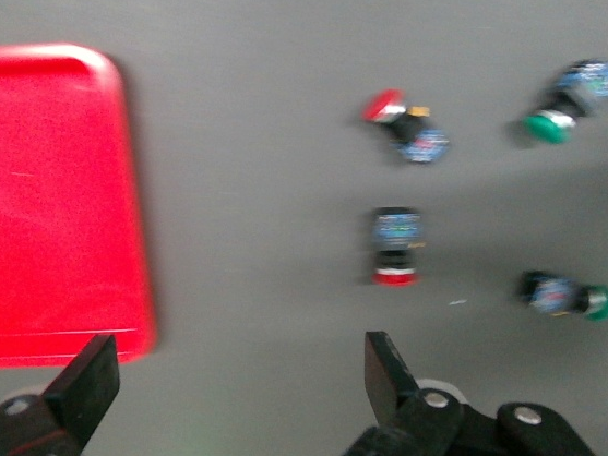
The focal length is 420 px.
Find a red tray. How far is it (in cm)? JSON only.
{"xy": [27, 198], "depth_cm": 44.3}
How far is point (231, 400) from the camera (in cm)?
49.9
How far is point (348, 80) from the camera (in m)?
0.414
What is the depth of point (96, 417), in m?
0.133
